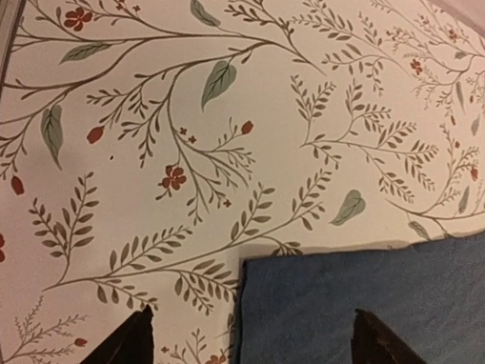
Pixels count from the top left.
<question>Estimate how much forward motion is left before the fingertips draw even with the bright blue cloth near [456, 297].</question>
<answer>Approx. 11.4 centimeters.</answer>
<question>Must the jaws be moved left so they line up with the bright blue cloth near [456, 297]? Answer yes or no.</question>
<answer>No.</answer>
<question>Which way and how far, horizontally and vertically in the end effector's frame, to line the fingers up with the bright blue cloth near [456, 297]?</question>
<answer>19.9 centimeters to the right / 14.0 centimeters down.</answer>
